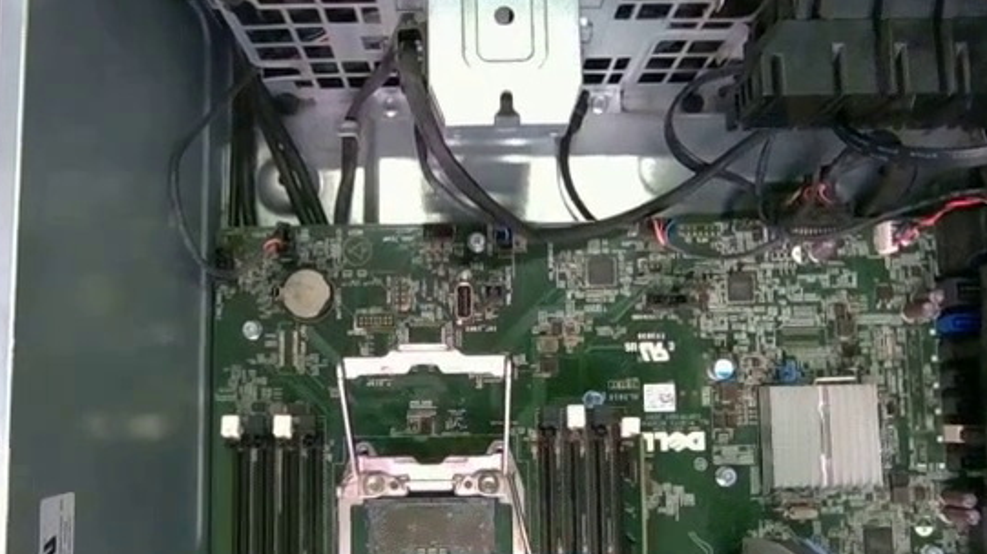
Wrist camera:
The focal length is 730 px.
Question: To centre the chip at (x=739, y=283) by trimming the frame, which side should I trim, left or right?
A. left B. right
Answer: A.

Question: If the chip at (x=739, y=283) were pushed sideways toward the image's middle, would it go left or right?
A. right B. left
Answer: B.

